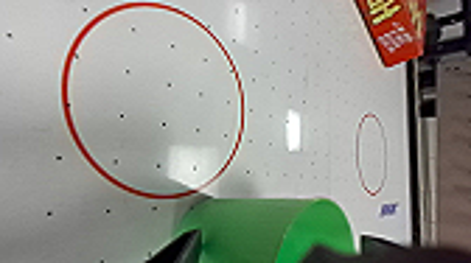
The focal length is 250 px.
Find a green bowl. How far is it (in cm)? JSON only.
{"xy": [267, 228], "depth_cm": 12.5}
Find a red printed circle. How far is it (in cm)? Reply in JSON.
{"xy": [149, 99], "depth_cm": 15.1}
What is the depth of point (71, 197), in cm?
12.1
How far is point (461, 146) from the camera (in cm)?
149.2
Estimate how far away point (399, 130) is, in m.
0.491
